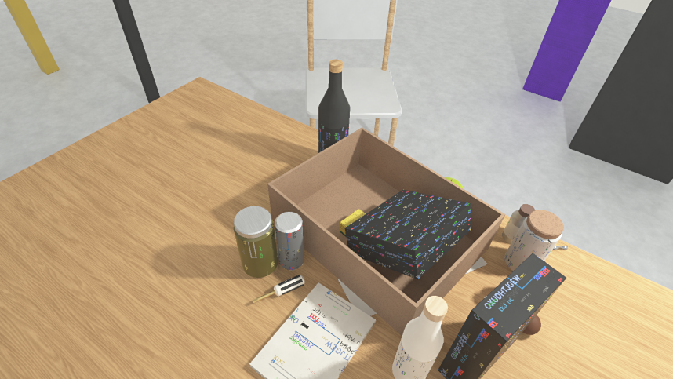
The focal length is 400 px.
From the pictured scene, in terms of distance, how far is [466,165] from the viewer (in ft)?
7.397

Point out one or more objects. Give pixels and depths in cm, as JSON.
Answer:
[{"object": "box", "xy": [500, 321], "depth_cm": 54.1}, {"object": "jar", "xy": [534, 238], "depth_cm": 77.0}, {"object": "bottle", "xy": [420, 344], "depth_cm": 58.1}]

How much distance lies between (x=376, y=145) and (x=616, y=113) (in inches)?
72.11

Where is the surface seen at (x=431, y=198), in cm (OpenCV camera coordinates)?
(20.5, 2.0, 85.4)

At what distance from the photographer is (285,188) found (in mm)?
901

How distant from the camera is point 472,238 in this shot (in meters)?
0.908

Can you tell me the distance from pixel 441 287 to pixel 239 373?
15.39 inches

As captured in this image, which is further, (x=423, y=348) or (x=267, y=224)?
(x=267, y=224)

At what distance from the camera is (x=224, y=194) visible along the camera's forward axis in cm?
99.1

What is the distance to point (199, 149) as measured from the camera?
3.641 feet

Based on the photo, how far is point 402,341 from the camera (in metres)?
0.619

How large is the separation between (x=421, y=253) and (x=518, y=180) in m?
1.714

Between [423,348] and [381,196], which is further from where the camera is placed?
[381,196]

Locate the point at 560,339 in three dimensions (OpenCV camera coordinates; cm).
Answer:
(42.5, 28.4, 75.6)

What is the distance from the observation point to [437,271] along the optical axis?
84.9cm

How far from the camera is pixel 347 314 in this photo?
2.508ft

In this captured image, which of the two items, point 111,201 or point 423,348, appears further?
point 111,201

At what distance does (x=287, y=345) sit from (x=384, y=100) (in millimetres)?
1379
